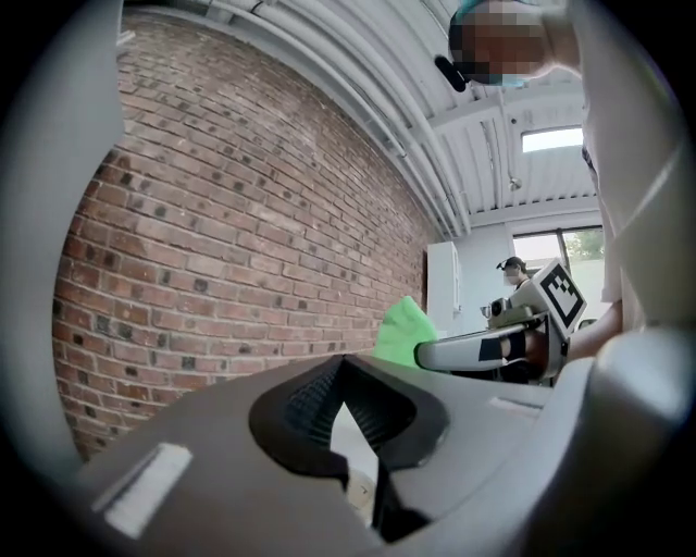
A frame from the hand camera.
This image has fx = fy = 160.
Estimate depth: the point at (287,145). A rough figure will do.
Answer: Approximately 621 mm.
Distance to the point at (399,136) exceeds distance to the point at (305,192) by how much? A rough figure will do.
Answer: Roughly 462 mm.
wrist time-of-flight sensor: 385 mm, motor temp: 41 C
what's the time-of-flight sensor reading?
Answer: 385 mm
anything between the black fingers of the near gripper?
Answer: Something whitish, can't tell what
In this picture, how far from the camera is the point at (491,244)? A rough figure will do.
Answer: Around 2228 mm.
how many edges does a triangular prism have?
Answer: 9 edges
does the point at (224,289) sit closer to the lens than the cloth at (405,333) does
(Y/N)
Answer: N
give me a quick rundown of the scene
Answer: It's a wide fisheye view of a room with a brick wall on the left and a white ceiling with exposed pipes and beams. A person with a blurred face leans in at the upper right, near a device carrying a black-and-white marker. Another person wearing a dark cap is farther back near a window.
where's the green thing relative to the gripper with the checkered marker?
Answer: The green cloth-like item is at the tip of that gripper, in front of the brick wall.
